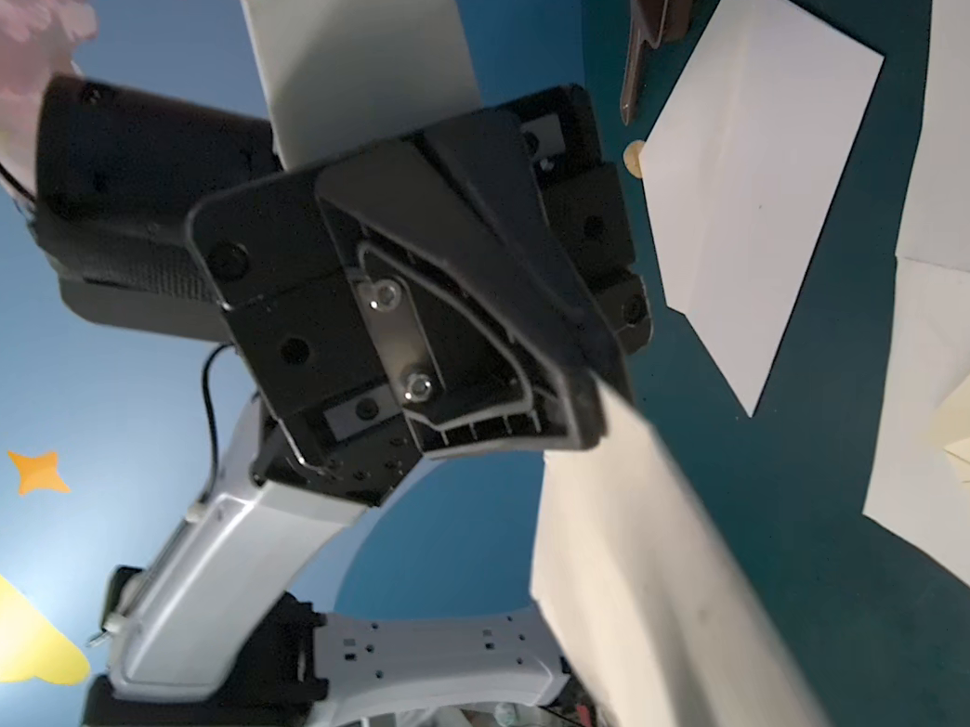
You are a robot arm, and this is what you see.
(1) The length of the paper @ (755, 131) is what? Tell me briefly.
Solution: 20.7 cm end to end.
